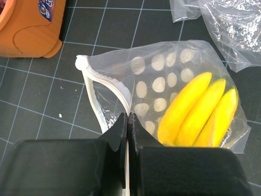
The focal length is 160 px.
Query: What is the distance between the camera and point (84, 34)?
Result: 43.8 cm
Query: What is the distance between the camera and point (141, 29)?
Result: 38.8 cm
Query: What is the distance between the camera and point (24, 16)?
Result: 32.8 cm
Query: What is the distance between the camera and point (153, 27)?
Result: 37.9 cm
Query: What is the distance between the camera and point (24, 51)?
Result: 39.1 cm
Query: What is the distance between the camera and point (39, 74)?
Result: 46.7 cm
